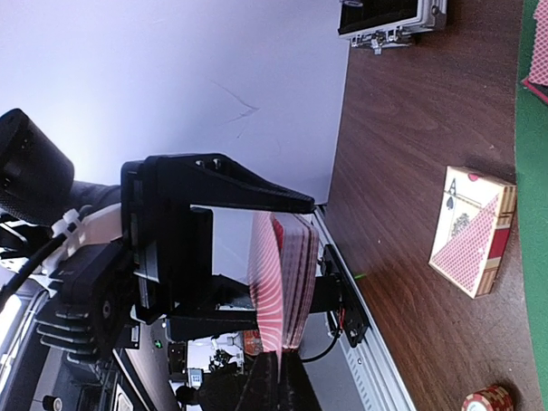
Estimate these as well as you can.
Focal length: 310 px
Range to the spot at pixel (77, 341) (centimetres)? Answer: 8.2 centimetres
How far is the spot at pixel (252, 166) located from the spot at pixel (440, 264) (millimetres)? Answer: 426 millimetres
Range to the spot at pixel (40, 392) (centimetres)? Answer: 225.6 centimetres
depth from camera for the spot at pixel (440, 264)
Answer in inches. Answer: 9.4 inches
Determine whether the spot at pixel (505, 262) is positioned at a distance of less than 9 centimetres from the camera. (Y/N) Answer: N
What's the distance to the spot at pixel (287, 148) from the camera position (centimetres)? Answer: 58.7 centimetres
